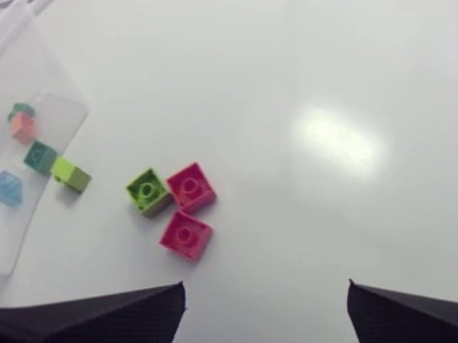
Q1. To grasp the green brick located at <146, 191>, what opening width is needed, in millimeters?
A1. 34 millimeters.

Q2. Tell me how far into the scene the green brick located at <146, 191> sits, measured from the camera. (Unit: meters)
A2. 0.255 meters.

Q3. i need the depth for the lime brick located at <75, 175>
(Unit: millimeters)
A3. 255 millimeters.

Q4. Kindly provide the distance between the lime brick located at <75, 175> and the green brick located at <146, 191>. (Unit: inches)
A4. 3.3 inches.

